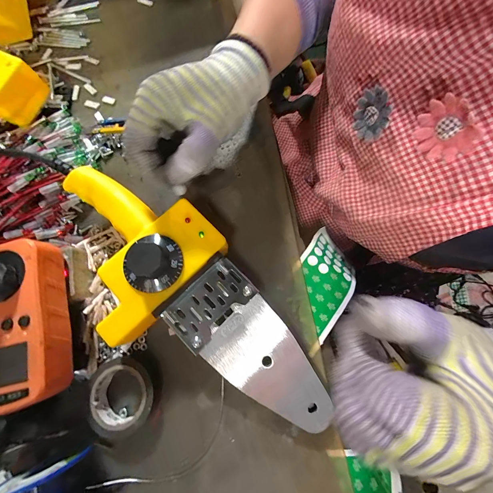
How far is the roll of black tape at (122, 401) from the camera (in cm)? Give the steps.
Opposite edges: (120, 357), (120, 439)
Actual size across the view ≈ 7.4 cm
Size in pixels = 439 − 357 = 82 px
Focal length ≈ 250 px
Distance from the camera = focal length × actual size / size in pixels = 250 × 7.4 / 82 = 22.6 cm
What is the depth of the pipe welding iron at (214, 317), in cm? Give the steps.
Opposite edges: (66, 177), (327, 428)
Actual size across the view ≈ 31.2 cm
Size in pixels = √((327 − 66)² + (428 − 177)²) = 362 px
Distance from the camera = focal length × actual size / size in pixels = 250 × 31.2 / 362 = 21.5 cm
